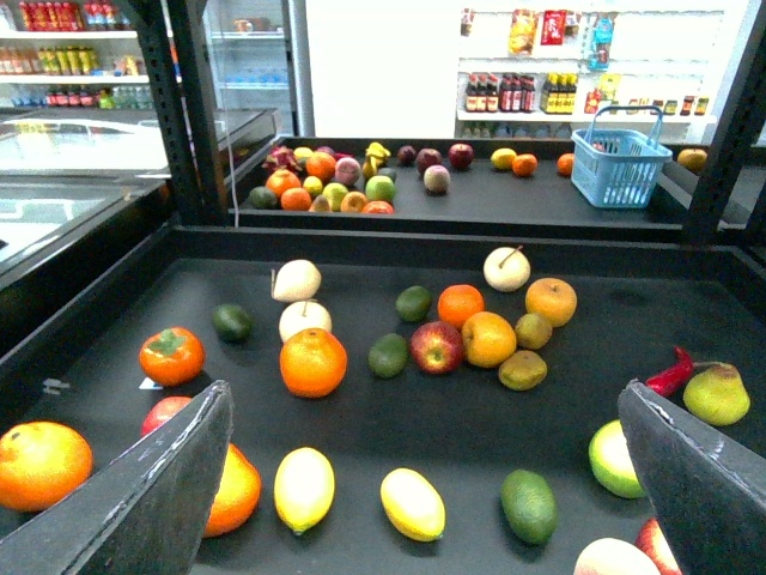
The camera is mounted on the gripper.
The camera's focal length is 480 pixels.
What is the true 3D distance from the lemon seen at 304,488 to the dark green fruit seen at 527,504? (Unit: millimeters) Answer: 238 millimeters or so.
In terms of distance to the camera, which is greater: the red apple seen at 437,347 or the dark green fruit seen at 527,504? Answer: Looks like the red apple.
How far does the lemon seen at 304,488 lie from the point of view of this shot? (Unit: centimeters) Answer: The depth is 51.2 centimeters.
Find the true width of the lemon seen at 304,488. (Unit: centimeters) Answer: Approximately 7.6 centimeters.
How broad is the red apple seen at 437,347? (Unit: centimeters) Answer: Something like 8.2 centimeters.
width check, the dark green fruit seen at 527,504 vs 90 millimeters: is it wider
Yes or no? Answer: no
